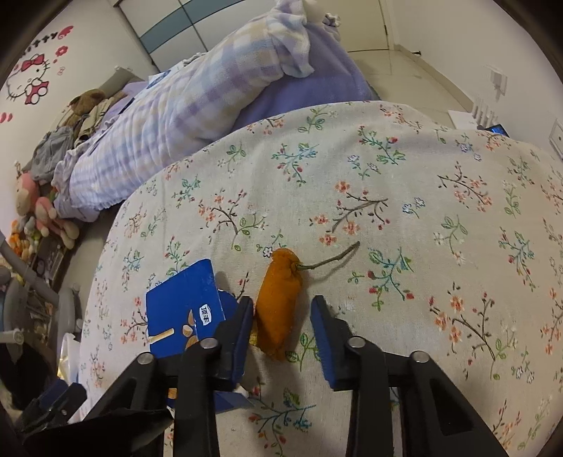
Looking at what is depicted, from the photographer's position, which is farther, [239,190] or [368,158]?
[239,190]

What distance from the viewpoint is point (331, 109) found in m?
0.186

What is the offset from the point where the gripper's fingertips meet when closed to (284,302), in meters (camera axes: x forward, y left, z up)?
(-0.015, 0.000, 0.007)

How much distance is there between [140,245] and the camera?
214mm

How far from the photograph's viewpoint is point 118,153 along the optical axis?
366 mm

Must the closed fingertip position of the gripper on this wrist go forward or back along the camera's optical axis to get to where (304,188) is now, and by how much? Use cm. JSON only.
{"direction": "forward", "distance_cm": 4.0}

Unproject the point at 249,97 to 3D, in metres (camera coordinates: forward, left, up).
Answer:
(0.222, 0.042, 0.188)

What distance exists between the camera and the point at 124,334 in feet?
0.534

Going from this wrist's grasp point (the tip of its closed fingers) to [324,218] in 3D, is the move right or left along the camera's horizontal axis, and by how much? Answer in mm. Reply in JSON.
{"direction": "right", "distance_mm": 29}

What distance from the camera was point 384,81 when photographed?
0.925 meters

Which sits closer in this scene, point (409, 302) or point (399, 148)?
point (409, 302)

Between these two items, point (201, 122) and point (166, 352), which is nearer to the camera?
point (166, 352)

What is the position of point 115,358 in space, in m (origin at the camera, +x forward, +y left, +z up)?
(0.152, 0.174, -0.115)

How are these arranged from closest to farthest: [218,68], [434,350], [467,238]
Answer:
[434,350], [467,238], [218,68]

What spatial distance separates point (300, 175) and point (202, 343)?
0.481 ft

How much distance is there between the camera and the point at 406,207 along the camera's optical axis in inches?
5.39

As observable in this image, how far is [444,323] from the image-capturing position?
9.7cm

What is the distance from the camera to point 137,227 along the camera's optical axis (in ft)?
0.767

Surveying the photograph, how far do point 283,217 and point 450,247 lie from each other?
126mm

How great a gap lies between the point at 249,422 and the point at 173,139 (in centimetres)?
35.8

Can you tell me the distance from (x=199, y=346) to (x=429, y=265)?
0.443 ft

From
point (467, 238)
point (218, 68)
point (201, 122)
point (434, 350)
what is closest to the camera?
point (434, 350)

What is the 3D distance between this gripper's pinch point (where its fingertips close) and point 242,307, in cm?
3.3

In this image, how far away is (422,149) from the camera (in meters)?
0.151

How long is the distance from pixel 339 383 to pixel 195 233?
0.564 ft

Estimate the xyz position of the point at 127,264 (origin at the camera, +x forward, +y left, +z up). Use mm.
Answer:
(208, 184, -20)

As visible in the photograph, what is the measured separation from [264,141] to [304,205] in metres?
0.093
